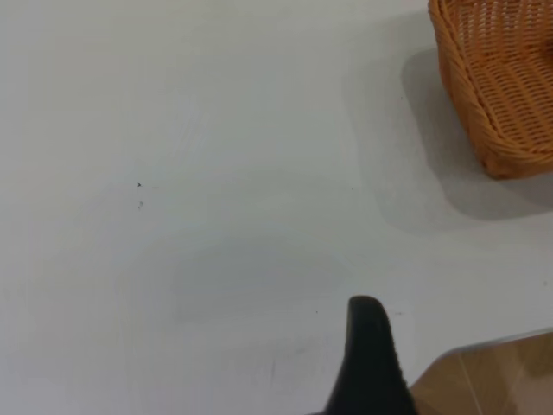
what is distance between the wooden floor near <501, 380> and point <122, 225>
A: 16.0 inches
B: 35.2 inches
C: 52.3 inches
D: 23.8 inches
B
Estimate how far from the lens point <34, 141> is.
A: 63.6 inches
B: 36.3 inches
C: 20.7 inches
C
Depth estimate for the wooden floor near <501, 380>, please.
A: 42.3 inches
B: 26.9 inches
A
Farther one, point <85, 115> or point <115, 360>?
A: point <85, 115>
B: point <115, 360>
A
Any idea how far point <115, 360> is from point <85, 115>?
A: 6.1 inches
B: 16.4 inches
C: 10.0 inches
D: 3.7 inches
C
Between point <34, 141> and point <46, 140>, what's the distance?
0.5 inches
How far is point <46, 140> from me, looking through this camera?
A: 20.7 inches
B: 41.3 inches
A
nearer the camera? point <57, 104> or point <22, 273>
A: point <57, 104>
B: point <22, 273>
B
